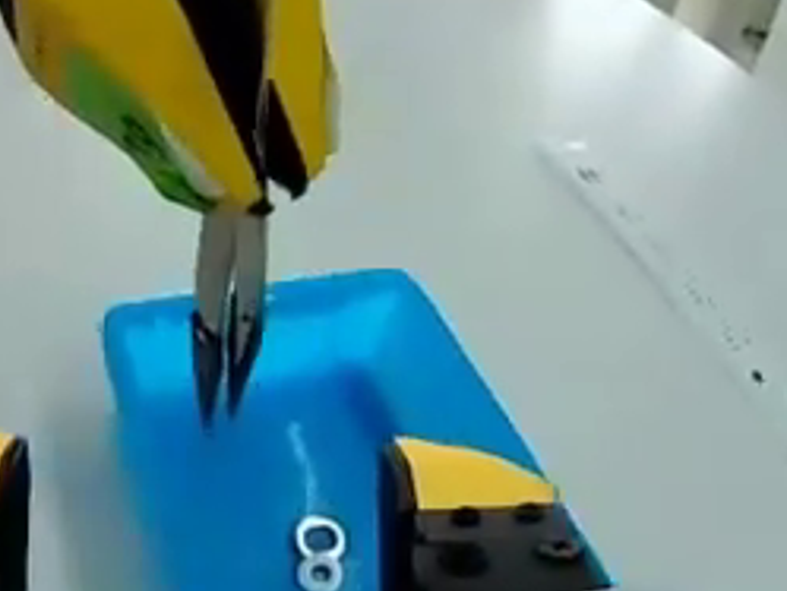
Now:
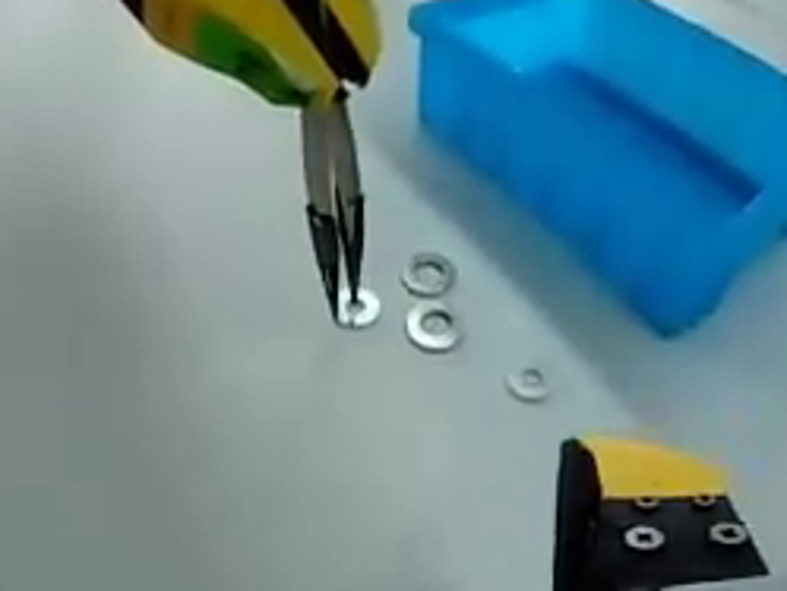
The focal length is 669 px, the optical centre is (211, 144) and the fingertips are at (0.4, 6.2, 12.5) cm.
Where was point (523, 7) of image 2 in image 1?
[319, 314]
